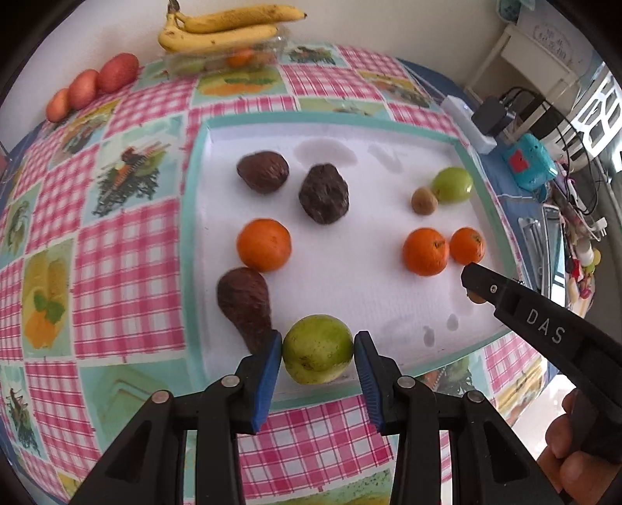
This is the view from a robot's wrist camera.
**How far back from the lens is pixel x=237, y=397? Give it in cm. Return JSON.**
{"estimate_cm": 7.0}

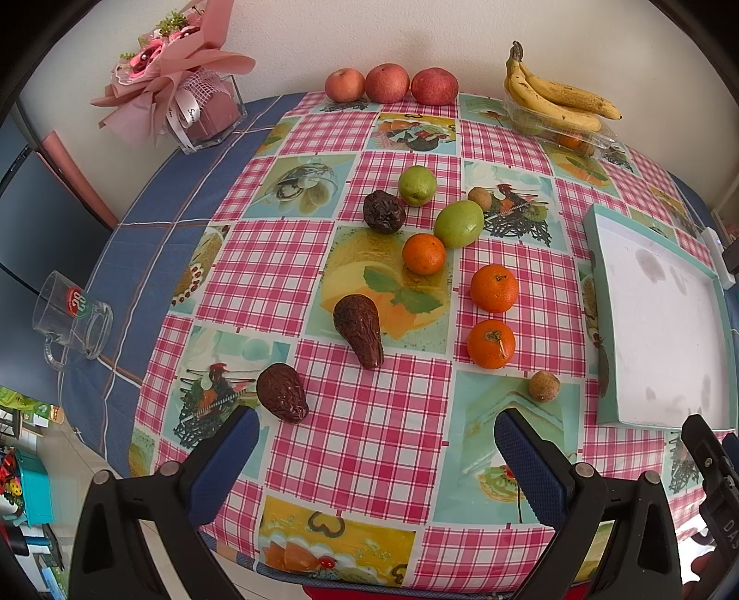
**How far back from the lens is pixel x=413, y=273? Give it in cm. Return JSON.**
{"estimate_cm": 24.0}

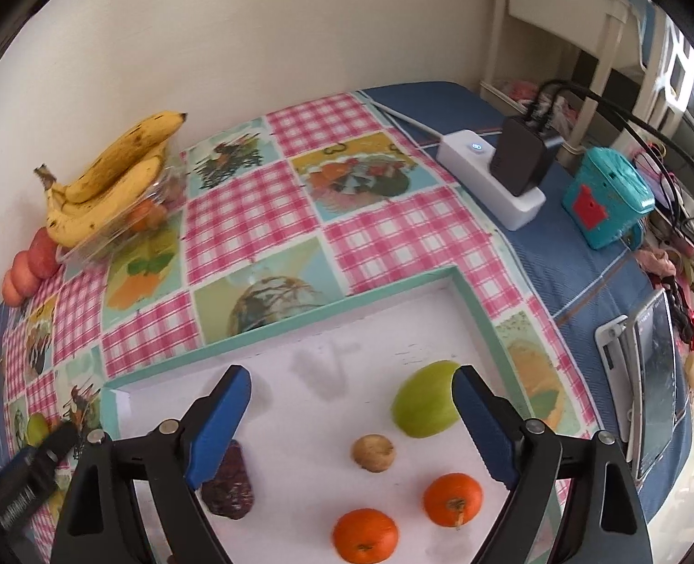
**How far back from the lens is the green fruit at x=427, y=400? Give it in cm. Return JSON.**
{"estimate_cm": 13.6}

